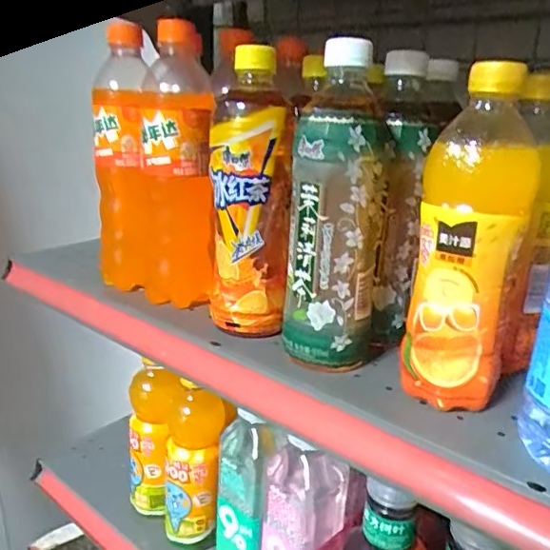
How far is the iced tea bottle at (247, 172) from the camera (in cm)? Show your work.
Edge pixels: (252, 44), (250, 335)
Real span ≈ 22.9 cm
Apparent span = √((252 - 250)² + (335 - 44)²) = 291 px
Focal length ≈ 530 px
Distance = focal length × real span / apparent span = 530 × 22.9 / 291 = 41.7 cm
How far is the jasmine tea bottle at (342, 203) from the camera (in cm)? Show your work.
Edge pixels: (348, 35), (327, 369)
Real span ≈ 23.1 cm
Apparent span = √((348 - 327)² + (369 - 35)²) = 335 px
Distance = focal length × real span / apparent span = 530 × 23.1 / 335 = 36.5 cm
